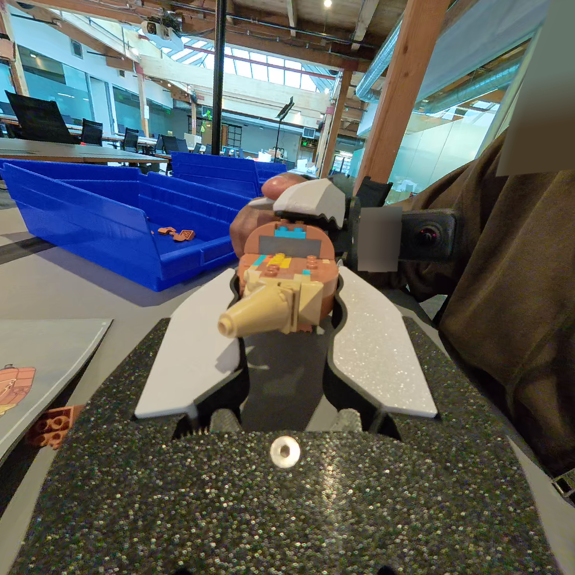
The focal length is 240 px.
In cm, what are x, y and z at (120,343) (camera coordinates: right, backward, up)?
(-15.1, -21.8, -5.0)

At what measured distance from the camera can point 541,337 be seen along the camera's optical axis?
207 mm

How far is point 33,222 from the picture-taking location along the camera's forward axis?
1.135 ft

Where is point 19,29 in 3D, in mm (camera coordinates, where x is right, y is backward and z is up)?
(-5304, -4776, 5102)

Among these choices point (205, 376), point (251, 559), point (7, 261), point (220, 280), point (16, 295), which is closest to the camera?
point (251, 559)

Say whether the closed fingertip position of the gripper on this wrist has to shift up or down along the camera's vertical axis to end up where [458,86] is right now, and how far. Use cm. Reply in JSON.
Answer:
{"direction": "up", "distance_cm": 302.3}

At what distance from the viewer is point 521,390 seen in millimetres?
212

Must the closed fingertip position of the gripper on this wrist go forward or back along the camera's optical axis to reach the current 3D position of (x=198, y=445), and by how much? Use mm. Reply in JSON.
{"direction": "back", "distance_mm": 93}

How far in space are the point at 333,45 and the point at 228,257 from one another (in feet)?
20.741

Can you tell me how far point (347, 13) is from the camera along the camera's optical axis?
3933 mm

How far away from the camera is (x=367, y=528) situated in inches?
1.59

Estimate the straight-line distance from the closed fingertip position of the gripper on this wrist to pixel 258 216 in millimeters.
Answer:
53

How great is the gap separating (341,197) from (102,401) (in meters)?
0.169

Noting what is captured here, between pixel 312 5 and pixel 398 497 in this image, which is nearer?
pixel 398 497

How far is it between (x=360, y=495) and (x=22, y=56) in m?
8.637

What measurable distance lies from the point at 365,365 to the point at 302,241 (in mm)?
69

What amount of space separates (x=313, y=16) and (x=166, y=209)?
580.7 centimetres

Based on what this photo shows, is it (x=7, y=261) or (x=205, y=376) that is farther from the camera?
(x=7, y=261)

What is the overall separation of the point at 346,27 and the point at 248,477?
6341mm

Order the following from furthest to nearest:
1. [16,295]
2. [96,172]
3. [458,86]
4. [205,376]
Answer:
1. [458,86]
2. [96,172]
3. [16,295]
4. [205,376]

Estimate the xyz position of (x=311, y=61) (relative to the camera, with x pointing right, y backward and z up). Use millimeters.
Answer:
(471, -4713, 4414)

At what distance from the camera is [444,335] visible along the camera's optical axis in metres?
0.329

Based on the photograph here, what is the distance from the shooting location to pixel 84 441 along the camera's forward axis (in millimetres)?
55

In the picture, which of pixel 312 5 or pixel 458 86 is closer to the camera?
pixel 458 86

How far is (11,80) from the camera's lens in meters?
4.366

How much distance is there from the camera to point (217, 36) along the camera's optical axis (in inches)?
46.59

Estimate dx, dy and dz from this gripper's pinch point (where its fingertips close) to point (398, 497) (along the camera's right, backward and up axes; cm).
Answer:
(2.1, 10.1, -4.7)
